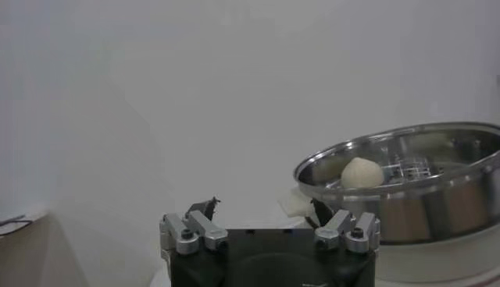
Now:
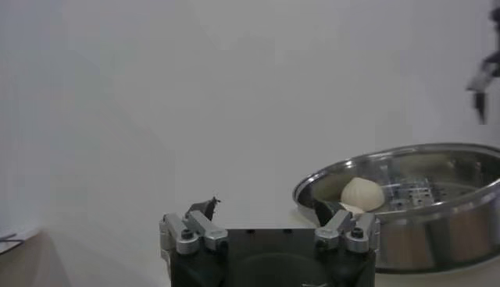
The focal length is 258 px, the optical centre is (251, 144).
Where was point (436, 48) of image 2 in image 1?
[440, 29]
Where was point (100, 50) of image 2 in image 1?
[100, 33]
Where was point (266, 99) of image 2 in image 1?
[268, 82]
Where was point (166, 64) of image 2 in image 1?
[166, 47]
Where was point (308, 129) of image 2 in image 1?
[309, 112]
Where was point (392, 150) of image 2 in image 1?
[393, 130]
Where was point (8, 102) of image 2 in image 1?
[10, 86]
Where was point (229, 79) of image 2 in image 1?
[230, 61]
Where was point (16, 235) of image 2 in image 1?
[24, 216]
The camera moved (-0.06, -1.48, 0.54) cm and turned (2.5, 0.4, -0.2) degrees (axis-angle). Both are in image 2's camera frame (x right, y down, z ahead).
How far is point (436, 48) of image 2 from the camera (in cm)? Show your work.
Same point in image 1: (440, 29)
Lens distortion: small
Without the rotation = (440, 29) rotated by (-2.5, -0.4, 0.2) degrees = (434, 43)
Shift in y = 43 - 48 = -5 px, too small to triangulate
Estimated depth ≈ 68.5 cm
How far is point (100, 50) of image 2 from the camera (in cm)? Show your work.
Same point in image 1: (100, 33)
Lens distortion: small
Without the rotation = (100, 33) rotated by (-2.5, -0.4, 0.2) degrees = (101, 45)
Shift in y = 45 - 50 = -5 px, too small to triangulate
Estimated depth ≈ 62.8 cm
